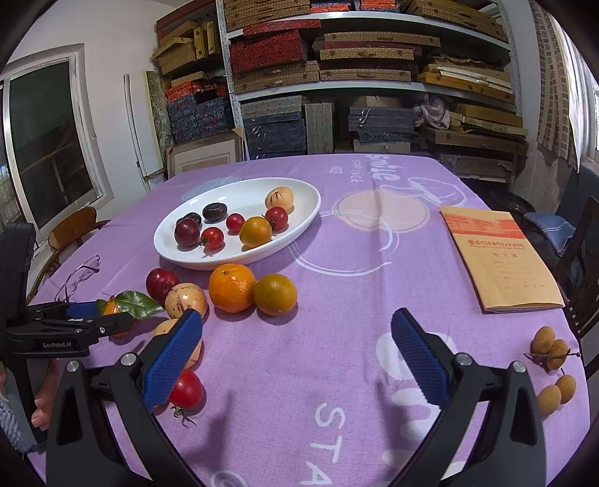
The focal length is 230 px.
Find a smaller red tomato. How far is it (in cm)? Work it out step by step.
Position in the image: (213, 237)
Edge pixels: (200, 238), (224, 238)
Apparent span = 224 - 200 = 24 px
Physical span: about 3.1 cm
Distance from the camera = focal length * physical span / apparent span = 230 * 3.1 / 24 = 29.7 cm
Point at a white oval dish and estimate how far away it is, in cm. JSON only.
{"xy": [242, 196], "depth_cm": 42.2}
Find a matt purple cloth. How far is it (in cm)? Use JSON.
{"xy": [315, 398], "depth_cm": 13.9}
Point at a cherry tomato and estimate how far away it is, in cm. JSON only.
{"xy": [186, 394], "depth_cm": 12.5}
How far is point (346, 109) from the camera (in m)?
1.257
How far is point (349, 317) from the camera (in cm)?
19.5
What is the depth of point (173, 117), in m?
1.395
